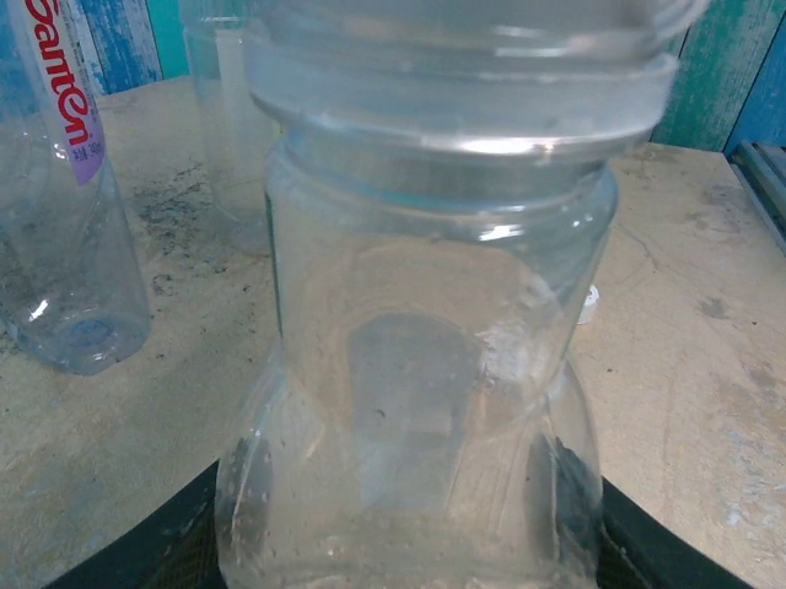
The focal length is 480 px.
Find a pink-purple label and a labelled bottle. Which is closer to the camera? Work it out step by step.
Pink-purple label: at (53, 36), depth ≈ 14.5 cm
Labelled bottle: at (75, 309), depth ≈ 19.3 cm
Comparison: 14.5 < 19.3
Closer: pink-purple label
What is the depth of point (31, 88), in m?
0.146
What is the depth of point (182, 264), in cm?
28.3
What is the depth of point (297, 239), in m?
0.292
